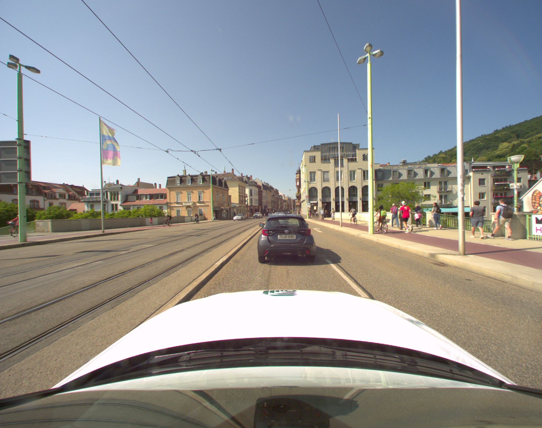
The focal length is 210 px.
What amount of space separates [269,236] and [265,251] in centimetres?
46

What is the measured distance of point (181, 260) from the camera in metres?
6.63

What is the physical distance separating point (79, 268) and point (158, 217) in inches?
1143

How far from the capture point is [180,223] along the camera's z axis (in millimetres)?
35226

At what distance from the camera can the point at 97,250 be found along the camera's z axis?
8912 mm

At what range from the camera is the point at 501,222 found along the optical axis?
8.33 meters

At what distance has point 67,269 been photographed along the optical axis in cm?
587

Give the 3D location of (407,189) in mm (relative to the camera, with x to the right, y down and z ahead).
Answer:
(23964, -4200, 35604)

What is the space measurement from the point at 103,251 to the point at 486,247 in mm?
14293

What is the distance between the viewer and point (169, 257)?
718 cm

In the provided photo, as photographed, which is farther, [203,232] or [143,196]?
[143,196]

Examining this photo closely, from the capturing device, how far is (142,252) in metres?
8.36

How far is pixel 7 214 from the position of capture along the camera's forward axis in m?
41.6

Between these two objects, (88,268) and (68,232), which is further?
(68,232)

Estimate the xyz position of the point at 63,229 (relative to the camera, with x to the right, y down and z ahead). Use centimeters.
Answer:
(-1888, 142, 1937)

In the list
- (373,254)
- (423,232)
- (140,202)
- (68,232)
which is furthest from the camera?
(140,202)

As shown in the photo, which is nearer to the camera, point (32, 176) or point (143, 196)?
point (32, 176)

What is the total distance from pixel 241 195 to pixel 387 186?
147ft

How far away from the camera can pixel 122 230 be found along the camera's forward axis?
71.4ft

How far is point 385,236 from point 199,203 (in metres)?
44.1

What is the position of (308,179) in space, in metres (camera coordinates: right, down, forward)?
(8.31, -7.40, 44.62)

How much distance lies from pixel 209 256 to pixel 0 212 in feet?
197

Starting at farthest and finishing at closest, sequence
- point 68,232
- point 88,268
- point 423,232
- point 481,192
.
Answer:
point 481,192, point 68,232, point 423,232, point 88,268
